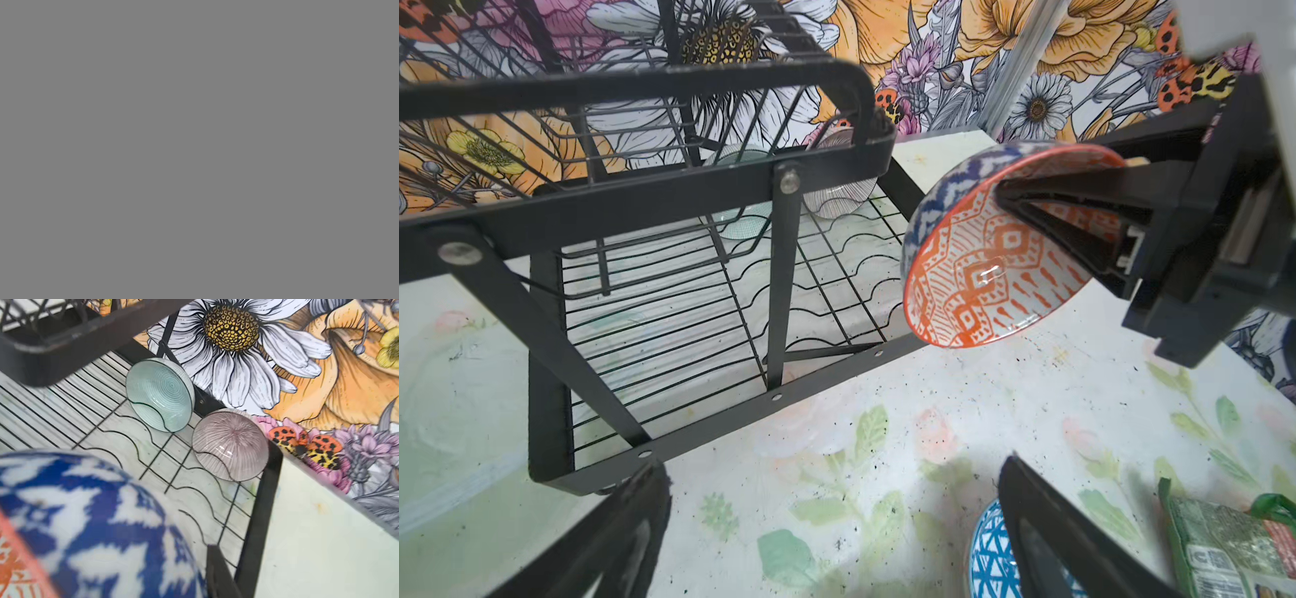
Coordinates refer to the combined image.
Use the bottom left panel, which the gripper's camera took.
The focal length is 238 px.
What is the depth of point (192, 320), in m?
0.45
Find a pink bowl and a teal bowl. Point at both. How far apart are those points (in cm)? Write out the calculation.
Pink bowl: at (228, 443), depth ≈ 39.9 cm
Teal bowl: at (160, 394), depth ≈ 38.9 cm
Difference across the image ≈ 13.6 cm
Depth difference = 39.9 − 38.9 = 1.0 cm
Distance = √(difference across the image² + depth difference²) = √(13.6² + 1.0²) = 13.6 cm
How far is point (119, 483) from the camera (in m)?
0.07
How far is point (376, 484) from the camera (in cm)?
47.8
